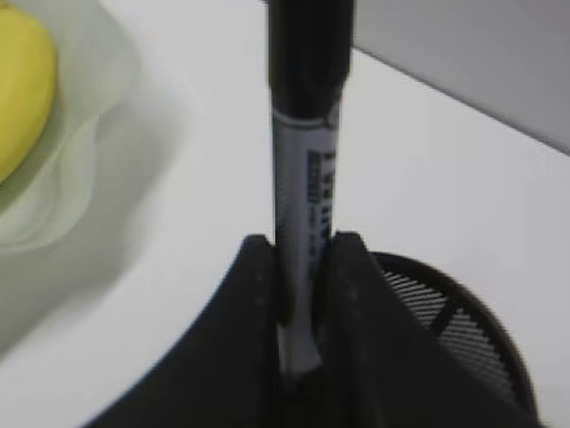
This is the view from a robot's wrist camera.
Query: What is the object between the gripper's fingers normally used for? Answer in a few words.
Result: Writing or drawing
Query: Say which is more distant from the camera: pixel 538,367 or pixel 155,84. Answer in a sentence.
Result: Pixel 155,84 is further.
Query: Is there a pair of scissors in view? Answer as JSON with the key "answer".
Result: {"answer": "no"}
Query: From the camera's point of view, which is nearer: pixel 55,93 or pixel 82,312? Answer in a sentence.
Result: Pixel 82,312 is the nearer one.
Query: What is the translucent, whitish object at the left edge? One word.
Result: Bowl
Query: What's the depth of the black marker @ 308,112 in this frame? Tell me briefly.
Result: 84 millimeters.
